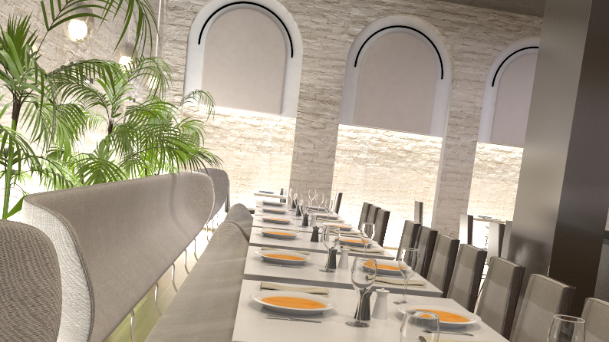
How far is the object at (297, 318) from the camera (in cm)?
227.4
